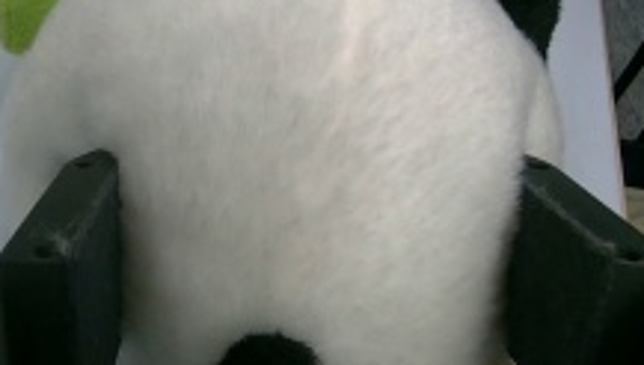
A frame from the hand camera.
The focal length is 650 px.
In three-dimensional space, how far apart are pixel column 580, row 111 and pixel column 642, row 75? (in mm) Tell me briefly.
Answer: ~1034 mm
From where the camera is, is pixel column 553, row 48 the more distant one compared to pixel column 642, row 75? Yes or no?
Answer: no
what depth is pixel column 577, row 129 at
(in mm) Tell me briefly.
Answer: Depth: 249 mm.
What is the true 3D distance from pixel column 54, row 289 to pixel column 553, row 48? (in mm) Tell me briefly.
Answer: That's roughly 241 mm.
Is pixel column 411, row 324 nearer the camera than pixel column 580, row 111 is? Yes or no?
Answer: yes
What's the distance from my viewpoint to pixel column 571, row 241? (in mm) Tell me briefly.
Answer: 70 mm.
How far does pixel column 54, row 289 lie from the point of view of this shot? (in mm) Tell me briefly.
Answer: Depth: 62 mm.
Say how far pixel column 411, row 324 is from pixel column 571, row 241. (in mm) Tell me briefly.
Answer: 19 mm
